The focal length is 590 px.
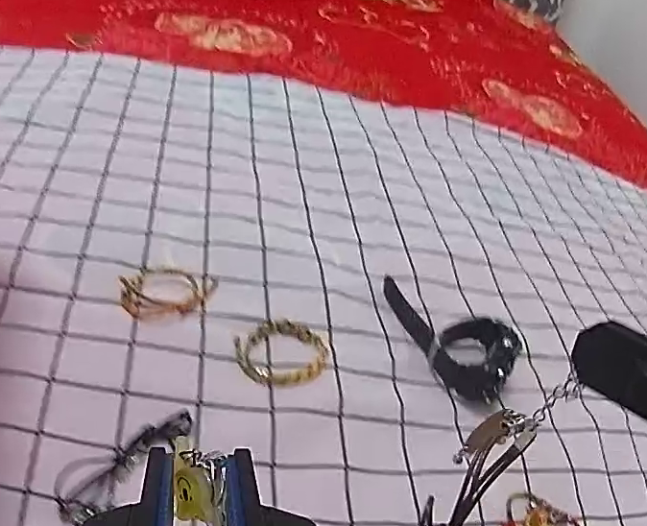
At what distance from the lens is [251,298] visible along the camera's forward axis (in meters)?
0.441

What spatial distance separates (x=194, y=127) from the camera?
0.612 metres

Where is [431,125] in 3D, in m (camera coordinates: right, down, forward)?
(0.155, -0.191, 0.801)

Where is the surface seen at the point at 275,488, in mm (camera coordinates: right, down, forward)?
(-26, 133, 331)

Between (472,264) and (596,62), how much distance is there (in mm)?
1780

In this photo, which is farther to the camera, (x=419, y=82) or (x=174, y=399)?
(x=419, y=82)

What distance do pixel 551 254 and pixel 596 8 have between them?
69.10 inches

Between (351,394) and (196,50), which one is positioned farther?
(196,50)

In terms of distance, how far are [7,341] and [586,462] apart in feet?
1.443

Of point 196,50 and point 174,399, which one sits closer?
point 174,399

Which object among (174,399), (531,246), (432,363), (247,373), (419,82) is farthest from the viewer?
(419,82)

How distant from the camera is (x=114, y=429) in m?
0.322

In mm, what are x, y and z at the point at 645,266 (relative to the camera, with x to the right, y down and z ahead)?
(437, -6, 707)

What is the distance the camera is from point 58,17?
79.2 centimetres

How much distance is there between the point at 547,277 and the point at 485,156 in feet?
0.783

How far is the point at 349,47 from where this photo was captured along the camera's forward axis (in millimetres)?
978

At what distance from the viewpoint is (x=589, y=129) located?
1.080 m

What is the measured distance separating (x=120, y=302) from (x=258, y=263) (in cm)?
12.2

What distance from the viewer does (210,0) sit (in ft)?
3.277

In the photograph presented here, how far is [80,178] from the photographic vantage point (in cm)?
48.7

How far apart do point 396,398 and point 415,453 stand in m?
0.045

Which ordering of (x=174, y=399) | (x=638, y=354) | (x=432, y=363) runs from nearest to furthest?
1. (x=638, y=354)
2. (x=174, y=399)
3. (x=432, y=363)

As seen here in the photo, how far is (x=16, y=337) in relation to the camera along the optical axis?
34.4cm
